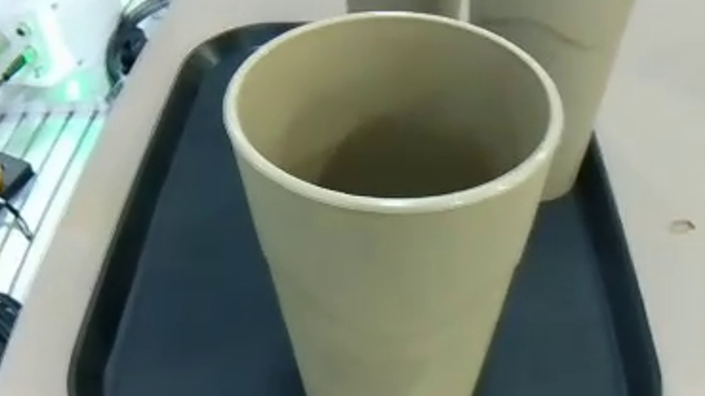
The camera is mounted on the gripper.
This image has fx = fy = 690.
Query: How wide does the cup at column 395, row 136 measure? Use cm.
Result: Best guess: 7.4 centimeters.
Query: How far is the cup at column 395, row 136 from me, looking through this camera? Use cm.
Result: 22.9 centimeters, roughly.
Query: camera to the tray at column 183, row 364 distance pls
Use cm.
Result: 30.1 centimeters or so.
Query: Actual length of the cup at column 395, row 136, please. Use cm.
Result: Around 13.0 centimeters long.
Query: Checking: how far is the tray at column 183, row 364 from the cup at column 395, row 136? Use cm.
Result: Best guess: 14.9 centimeters.
